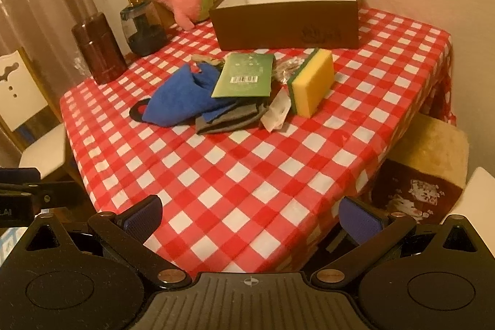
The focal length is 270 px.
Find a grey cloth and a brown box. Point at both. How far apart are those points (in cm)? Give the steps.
Grey cloth: pixel (248, 113), depth: about 42.9 cm
Brown box: pixel (306, 10), depth: about 52.0 cm
Gap in the image plane: about 25.7 cm
Depth gap = 52.0 - 42.9 = 9.1 cm
Total distance = sqrt(gap in the image plane^2 + depth gap^2) = sqrt(25.7^2 + 9.1^2) = 27.3 cm
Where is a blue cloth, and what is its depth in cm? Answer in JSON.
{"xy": [183, 97], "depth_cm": 46.1}
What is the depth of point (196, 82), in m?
0.486
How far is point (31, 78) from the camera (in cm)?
107.4
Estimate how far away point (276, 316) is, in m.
0.045
